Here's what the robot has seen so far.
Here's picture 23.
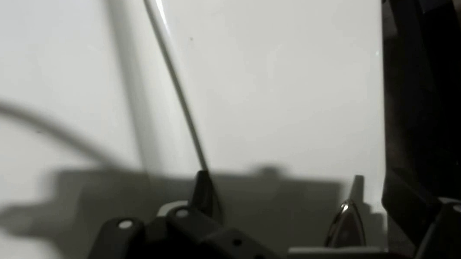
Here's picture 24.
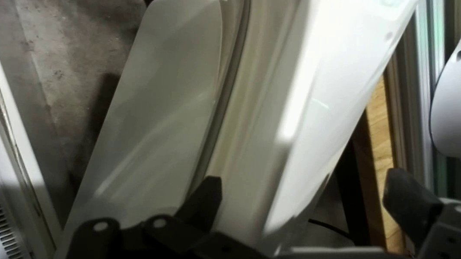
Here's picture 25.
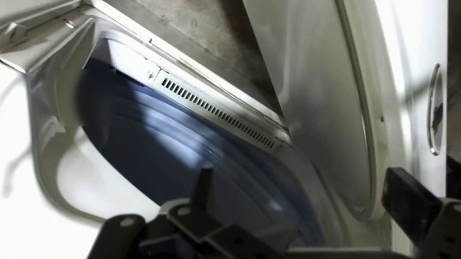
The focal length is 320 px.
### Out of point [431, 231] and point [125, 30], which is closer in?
Point [431, 231].

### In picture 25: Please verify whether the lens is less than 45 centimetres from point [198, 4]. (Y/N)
N.

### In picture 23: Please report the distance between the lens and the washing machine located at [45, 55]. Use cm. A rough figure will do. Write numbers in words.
Thirteen centimetres.

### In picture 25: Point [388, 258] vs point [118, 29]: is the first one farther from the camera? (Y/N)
N.

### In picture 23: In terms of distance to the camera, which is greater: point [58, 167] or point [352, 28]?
Point [352, 28].

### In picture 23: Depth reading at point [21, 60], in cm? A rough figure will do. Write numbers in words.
Twelve centimetres.

